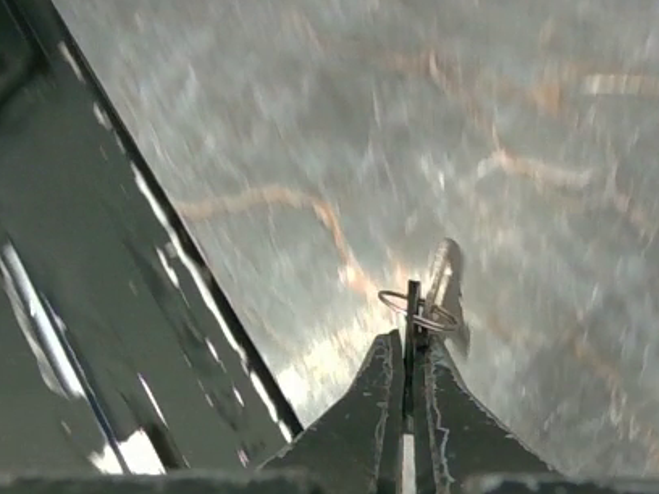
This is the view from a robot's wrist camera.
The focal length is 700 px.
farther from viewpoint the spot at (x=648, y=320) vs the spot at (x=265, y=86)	spot at (x=265, y=86)
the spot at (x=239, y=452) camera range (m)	0.248
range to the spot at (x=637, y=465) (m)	0.199
